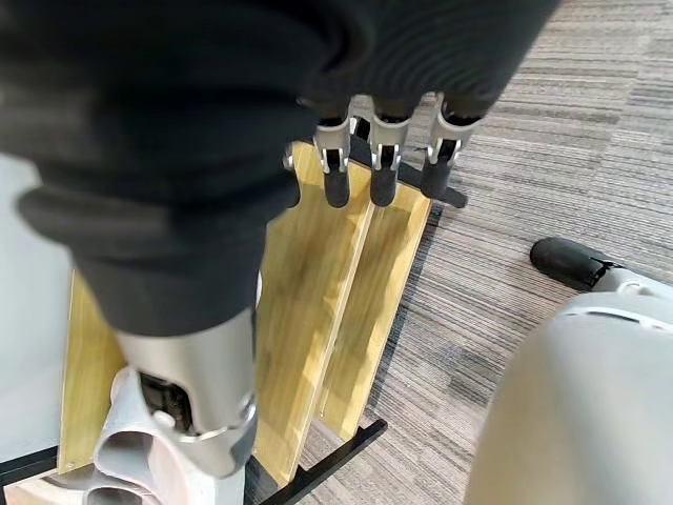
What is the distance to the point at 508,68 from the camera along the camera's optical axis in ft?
0.23

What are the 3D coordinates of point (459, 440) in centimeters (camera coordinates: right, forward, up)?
(26.1, 63.0, -32.8)

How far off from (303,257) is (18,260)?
0.34 m

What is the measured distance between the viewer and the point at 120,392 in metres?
0.41

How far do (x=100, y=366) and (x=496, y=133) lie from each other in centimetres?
73.2

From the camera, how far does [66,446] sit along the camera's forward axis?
44.6 centimetres

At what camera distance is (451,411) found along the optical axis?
639mm

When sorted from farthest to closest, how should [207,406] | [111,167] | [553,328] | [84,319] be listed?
[84,319] > [553,328] > [207,406] > [111,167]

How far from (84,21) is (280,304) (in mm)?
500

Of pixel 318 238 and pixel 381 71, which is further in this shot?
pixel 318 238

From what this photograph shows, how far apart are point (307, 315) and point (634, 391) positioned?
1.299ft

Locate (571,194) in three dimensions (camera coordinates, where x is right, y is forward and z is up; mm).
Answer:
(394, 521, 118)

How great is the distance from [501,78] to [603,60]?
63.3 centimetres

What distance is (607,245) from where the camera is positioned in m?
0.49

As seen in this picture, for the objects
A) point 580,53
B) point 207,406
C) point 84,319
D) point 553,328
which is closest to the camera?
point 207,406

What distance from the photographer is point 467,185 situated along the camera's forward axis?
24.40 inches

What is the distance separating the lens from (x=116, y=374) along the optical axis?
46.7cm

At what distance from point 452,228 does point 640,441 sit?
559mm

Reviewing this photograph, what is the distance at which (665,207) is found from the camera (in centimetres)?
45.3

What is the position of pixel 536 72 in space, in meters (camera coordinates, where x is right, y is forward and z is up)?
(0.358, 0.547, 0.328)

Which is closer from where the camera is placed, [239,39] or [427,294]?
[239,39]

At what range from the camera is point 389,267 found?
0.62 m

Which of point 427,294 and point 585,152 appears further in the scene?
point 427,294
